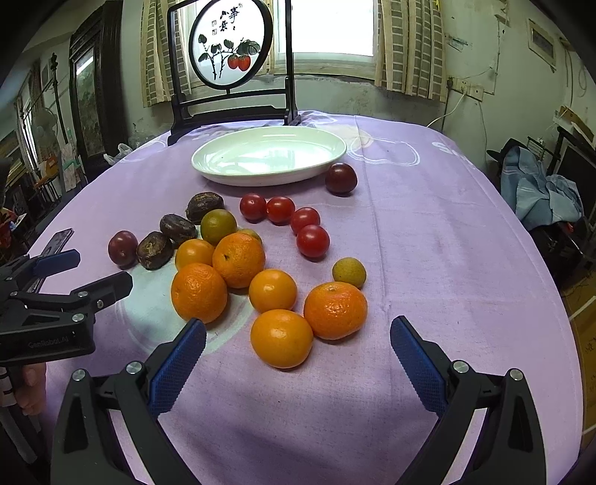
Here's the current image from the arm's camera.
From the lens, point [338, 201] is about 28.1 cm away.
The estimated depth of point [272, 101] from the camera is 101.4 cm.
Checking point [418, 235] against point [413, 312], the one with less depth is point [413, 312].
